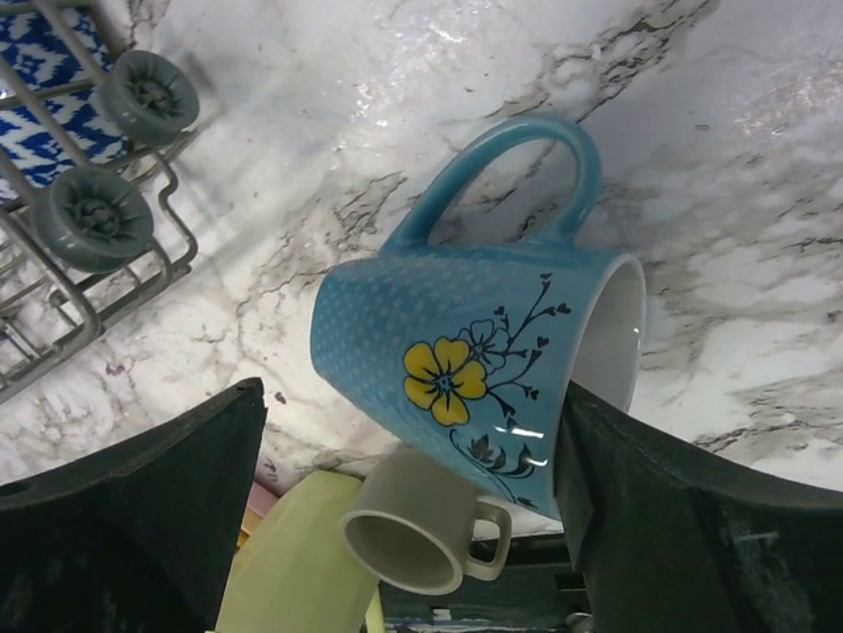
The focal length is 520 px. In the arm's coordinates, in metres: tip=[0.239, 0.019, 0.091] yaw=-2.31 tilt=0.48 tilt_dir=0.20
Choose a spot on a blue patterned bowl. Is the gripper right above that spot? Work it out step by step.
Blue patterned bowl: pixel (33, 49)
Spot straight below the gripper: (405, 388)
Gap right in the picture ≈ -0.168 m
Gap up in the picture ≈ 0.079 m
Picture right, in the arm's axes = (cos(yaw), sin(yaw)) = (cos(-2.31), sin(-2.31)) = (-0.674, -0.739)
Picture up, in the arm's axes = (-sin(yaw), cos(yaw)) = (0.739, -0.674)
Move = gap right * picture right + gap up * picture up = -0.168 * (-0.674, -0.739) + 0.079 * (0.739, -0.674) = (0.172, 0.071) m
Target = tip + move = (0.239, 0.019) + (0.172, 0.071) = (0.411, 0.090) m
Length of the move = sqrt(0.172^2 + 0.071^2) = 0.186 m
Lined up (within 0.02 m)? 0.186 >= 0.02, so no
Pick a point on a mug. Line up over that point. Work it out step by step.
Mug: pixel (455, 343)
Spot straight below the gripper: (405, 388)
Gap right in the picture ≈ 0.015 m
Gap up in the picture ≈ 0.022 m
Picture right, in the arm's axes = (cos(yaw), sin(yaw)) = (cos(-2.31), sin(-2.31)) = (-0.674, -0.739)
Picture up, in the arm's axes = (-sin(yaw), cos(yaw)) = (0.739, -0.674)
Move = gap right * picture right + gap up * picture up = 0.015 * (-0.674, -0.739) + 0.022 * (0.739, -0.674) = (0.006, -0.026) m
Target = tip + move = (0.239, 0.019) + (0.006, -0.026) = (0.245, -0.007) m
Length of the move = sqrt(0.006^2 + (-0.026)^2) = 0.027 m
Lined up to begin with (within 0.02 m)? 0.027 >= 0.02, so no
